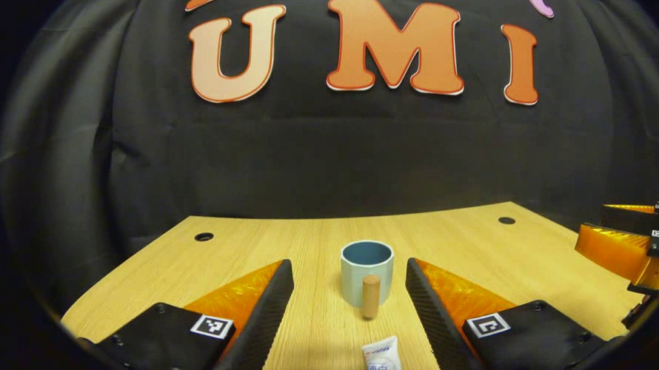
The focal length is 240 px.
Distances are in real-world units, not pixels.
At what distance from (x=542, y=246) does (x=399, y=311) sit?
37.0 centimetres

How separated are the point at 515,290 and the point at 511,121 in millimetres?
567

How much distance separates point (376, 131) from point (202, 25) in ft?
2.120

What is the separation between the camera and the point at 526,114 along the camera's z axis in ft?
1.715

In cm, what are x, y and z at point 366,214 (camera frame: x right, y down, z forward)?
(10.3, 9.8, 66.4)

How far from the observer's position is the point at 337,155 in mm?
612

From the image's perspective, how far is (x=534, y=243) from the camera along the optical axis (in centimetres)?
35.8

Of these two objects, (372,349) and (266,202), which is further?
(266,202)

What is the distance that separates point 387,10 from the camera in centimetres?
45.0

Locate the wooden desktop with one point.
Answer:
(261,243)

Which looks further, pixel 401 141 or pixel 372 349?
pixel 401 141

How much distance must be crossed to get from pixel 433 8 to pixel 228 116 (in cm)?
67.8

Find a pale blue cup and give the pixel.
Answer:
(365,268)

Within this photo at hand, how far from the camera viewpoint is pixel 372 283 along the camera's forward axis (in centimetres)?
24.4

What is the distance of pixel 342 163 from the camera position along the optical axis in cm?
61.9

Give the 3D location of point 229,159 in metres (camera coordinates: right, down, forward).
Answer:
(-0.283, -0.078, 0.624)

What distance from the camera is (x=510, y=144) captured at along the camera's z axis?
0.556m

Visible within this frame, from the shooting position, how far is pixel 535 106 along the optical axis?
0.511m

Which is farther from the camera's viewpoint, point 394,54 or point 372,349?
point 394,54
